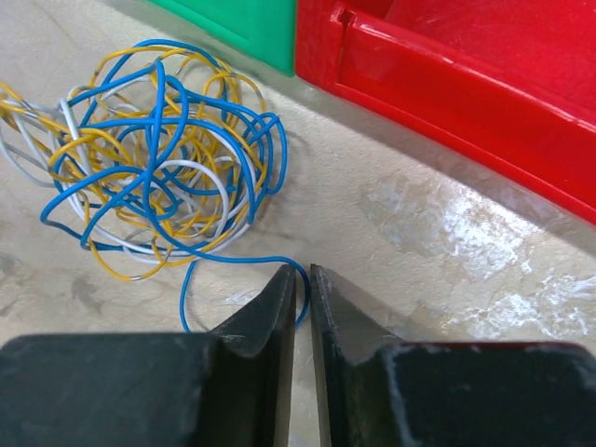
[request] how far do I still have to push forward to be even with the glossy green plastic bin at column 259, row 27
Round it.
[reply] About 0.04 m.
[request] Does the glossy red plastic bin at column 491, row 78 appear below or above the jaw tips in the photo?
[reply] In the photo, the glossy red plastic bin at column 491, row 78 is above the jaw tips.
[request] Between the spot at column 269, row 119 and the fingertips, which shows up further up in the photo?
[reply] The spot at column 269, row 119 is further up in the photo.
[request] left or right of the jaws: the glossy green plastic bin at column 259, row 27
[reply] I'd say left.
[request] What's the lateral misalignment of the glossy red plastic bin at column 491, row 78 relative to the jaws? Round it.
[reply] 0.05 m right, approximately.
